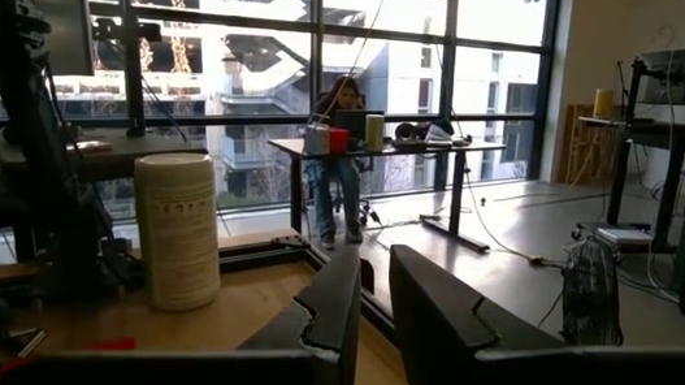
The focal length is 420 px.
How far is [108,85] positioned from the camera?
2897 millimetres

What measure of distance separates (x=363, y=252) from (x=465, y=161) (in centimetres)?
108.0

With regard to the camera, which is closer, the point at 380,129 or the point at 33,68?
the point at 33,68

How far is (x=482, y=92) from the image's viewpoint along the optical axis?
14.400 feet

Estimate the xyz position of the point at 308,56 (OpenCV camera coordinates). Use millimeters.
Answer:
(-292, -1171, 3609)

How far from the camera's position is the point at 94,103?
2.882m

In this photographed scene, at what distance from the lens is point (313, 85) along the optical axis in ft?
12.015

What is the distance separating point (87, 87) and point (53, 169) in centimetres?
275.7

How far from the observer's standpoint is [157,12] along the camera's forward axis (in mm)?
3095

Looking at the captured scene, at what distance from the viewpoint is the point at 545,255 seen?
3.036 m

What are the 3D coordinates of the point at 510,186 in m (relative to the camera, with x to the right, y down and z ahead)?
(1.911, -0.068, 4.802)

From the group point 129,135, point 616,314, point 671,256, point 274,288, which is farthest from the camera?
point 671,256

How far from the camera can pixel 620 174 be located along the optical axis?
10.751 feet

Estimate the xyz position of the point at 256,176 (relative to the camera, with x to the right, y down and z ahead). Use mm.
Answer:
(-738, -141, 3619)

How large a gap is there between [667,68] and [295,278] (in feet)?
10.766

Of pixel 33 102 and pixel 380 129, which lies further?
pixel 380 129

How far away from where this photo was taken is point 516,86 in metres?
4.541

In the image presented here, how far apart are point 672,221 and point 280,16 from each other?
3407 millimetres

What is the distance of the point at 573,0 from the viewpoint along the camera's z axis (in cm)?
420.2

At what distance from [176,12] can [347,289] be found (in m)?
3.588

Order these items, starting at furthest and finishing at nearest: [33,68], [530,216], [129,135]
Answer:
[530,216], [129,135], [33,68]

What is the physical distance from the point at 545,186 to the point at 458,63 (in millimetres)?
1841

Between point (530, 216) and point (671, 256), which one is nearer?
point (671, 256)
